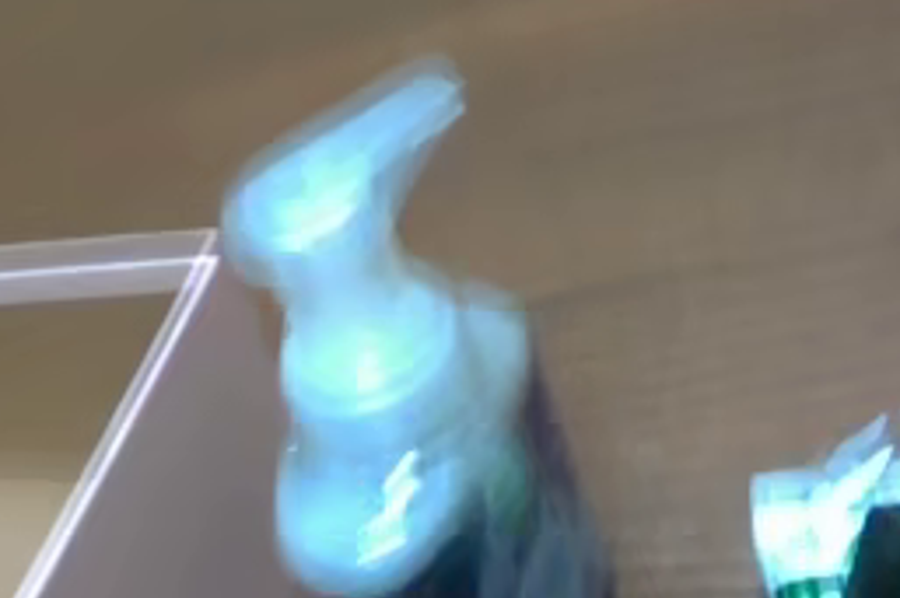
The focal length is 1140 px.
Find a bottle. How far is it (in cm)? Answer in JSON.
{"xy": [435, 529], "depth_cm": 23.2}
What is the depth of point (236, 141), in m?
0.608
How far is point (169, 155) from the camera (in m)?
0.625
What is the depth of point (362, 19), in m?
0.655
